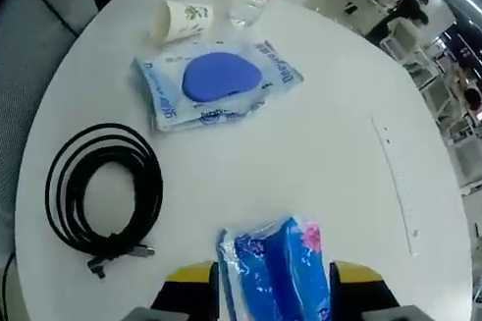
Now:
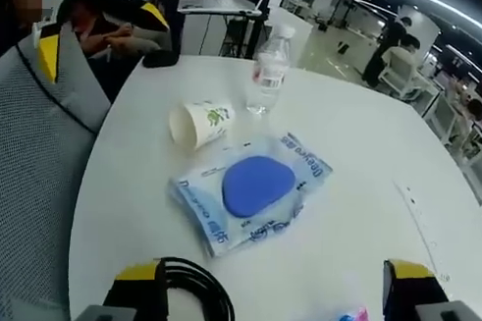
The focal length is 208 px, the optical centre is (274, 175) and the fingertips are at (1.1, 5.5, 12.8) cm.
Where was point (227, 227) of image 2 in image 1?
[178, 106]
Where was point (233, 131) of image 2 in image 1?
[209, 32]
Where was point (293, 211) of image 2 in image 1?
[251, 105]
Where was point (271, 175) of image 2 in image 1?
[236, 70]
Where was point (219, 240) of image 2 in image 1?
[166, 114]
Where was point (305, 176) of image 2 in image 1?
[273, 79]
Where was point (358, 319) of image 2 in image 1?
[309, 238]
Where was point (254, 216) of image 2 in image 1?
[210, 102]
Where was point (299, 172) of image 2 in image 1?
[268, 74]
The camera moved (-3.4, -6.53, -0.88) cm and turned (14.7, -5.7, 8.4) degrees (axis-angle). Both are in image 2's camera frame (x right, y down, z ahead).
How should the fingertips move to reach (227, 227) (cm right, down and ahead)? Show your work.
Same point in image 1: (178, 106)
Lens distortion: too large to triangulate
Estimated depth: about 22.7 cm
Right of the camera: about -5.3 cm
Down from the camera: about 5.9 cm
Offset = (right, down, depth) - fingertips = (-5.3, 5.9, 22.7) - (1.1, 5.5, 12.8) = (-6.4, 0.4, 9.9) cm
If I closed now, would that point be between the fingertips? no
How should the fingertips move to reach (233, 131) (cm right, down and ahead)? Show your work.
Same point in image 1: (209, 32)
Lens distortion: too large to triangulate
Estimated depth: about 34.1 cm
Right of the camera: about -7.0 cm
Down from the camera: about -7.6 cm
Offset = (right, down, depth) - fingertips = (-7.0, -7.6, 34.1) - (1.1, 5.5, 12.8) = (-8.1, -13.1, 21.3) cm
If I closed now, would that point be between the fingertips? no
